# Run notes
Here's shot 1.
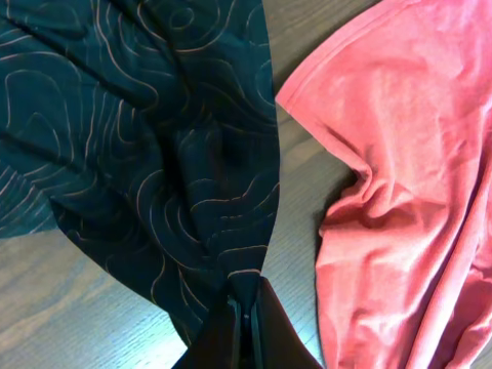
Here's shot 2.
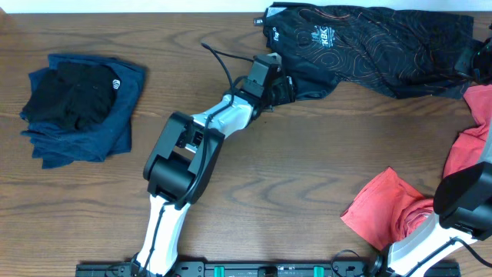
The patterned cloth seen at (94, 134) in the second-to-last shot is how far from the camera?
29.3 centimetres
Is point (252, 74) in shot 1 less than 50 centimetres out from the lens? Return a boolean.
true
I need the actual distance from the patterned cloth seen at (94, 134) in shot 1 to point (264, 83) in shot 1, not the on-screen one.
16.1 centimetres
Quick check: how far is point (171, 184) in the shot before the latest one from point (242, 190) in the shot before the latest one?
6.3 centimetres
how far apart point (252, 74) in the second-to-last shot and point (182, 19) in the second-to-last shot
8.1 centimetres
